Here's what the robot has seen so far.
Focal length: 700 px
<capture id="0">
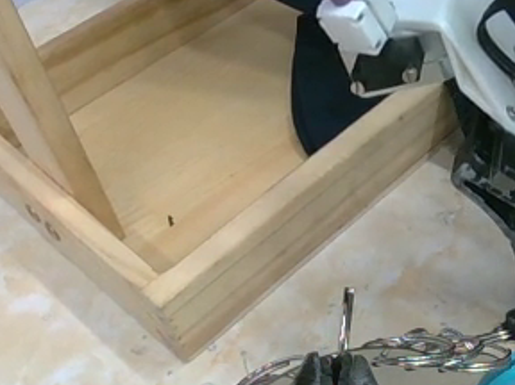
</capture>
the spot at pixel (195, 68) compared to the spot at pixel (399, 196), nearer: spot at pixel (399, 196)
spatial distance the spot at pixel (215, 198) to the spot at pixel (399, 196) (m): 0.112
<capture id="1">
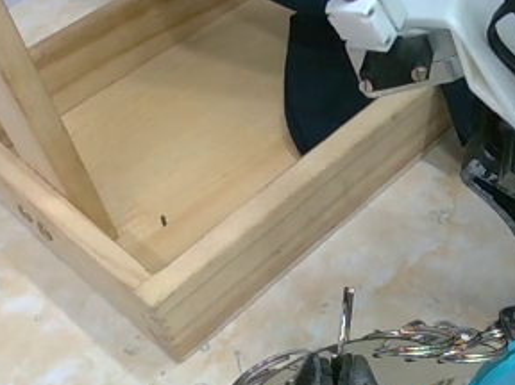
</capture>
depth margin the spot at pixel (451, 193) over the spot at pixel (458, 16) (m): 0.178
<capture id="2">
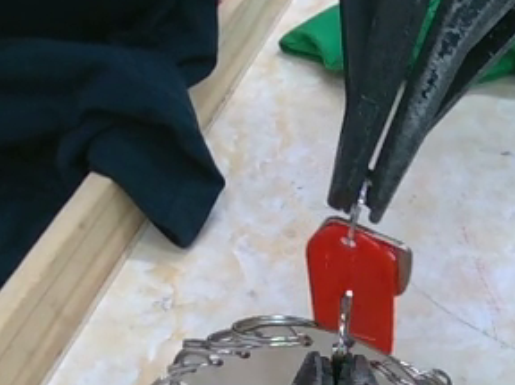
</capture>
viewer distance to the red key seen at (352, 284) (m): 0.156
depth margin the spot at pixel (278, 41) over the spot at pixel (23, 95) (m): 0.173
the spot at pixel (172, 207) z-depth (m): 0.425
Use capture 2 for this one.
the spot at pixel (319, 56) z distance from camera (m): 0.582
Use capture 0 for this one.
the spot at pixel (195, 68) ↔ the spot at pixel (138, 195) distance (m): 0.127
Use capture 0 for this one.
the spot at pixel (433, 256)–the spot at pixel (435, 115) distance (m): 0.088
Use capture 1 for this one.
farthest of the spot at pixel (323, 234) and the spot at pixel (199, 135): spot at pixel (199, 135)
